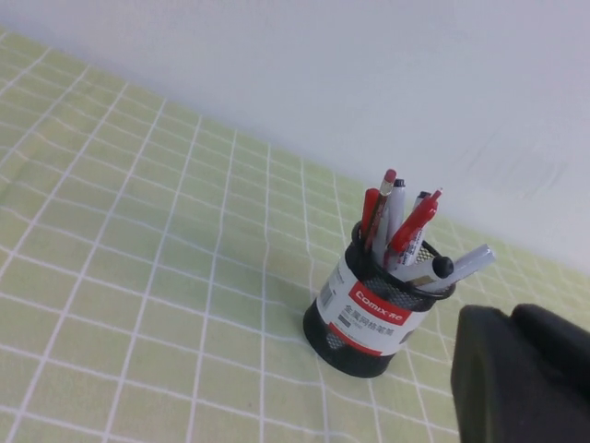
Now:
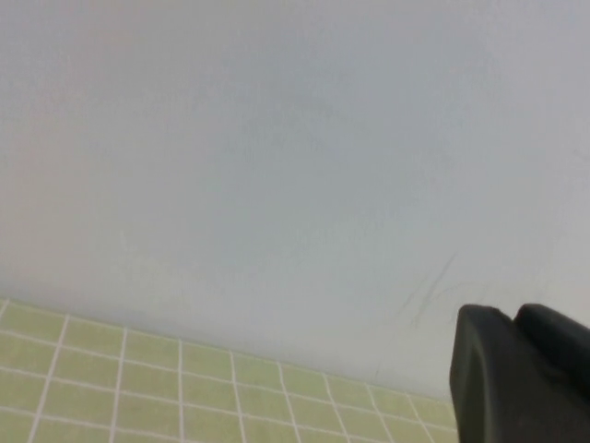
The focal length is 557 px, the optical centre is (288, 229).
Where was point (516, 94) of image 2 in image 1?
[577, 0]
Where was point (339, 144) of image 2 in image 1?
[439, 23]
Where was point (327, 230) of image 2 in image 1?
[420, 86]
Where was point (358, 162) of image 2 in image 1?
[450, 38]
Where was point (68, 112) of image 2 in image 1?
out of view
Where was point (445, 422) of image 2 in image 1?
[481, 238]
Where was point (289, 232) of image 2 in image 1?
[393, 84]
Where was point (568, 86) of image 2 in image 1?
out of view
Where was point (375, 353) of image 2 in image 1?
[439, 182]
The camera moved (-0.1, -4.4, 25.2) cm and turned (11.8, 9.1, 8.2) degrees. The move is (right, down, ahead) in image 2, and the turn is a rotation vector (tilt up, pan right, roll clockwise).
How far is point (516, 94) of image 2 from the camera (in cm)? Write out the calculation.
Same point in image 1: (577, 0)
Lens distortion: small
With the camera's turn undone = (577, 0) rotated by (-11.8, -9.1, -8.2) degrees = (436, 107)
Parallax in x = 436 − 516 = -80 px
Pixels from centre = 436 − 288 = 148 px
Depth = (focal length × move right − pixels from centre × move ahead) / parallax = (557 × (-0.1) − 148 × 25.2) / (-80) = (-55.7 − 3729.6) / (-80) = -3785.3 / (-80) = 47.3 cm
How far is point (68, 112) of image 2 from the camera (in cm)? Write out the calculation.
Same point in image 1: out of view, so can't triangulate
Depth ≈ 40.9 cm
